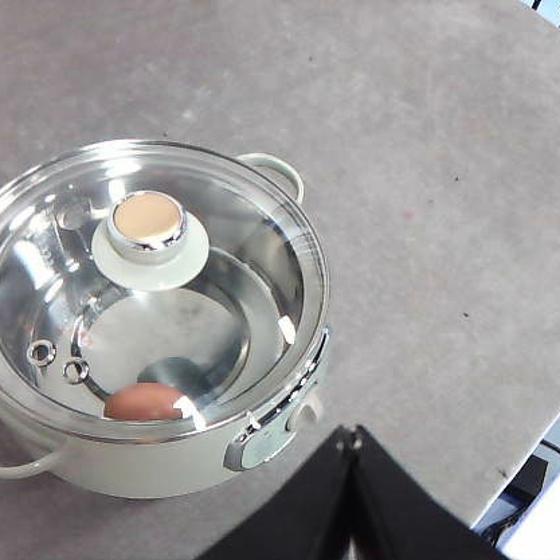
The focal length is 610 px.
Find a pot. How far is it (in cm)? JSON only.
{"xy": [132, 324], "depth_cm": 52.2}
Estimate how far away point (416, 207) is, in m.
0.675
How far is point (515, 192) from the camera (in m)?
0.715
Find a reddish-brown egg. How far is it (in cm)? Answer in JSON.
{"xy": [145, 400], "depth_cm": 40.3}
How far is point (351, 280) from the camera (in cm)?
60.9
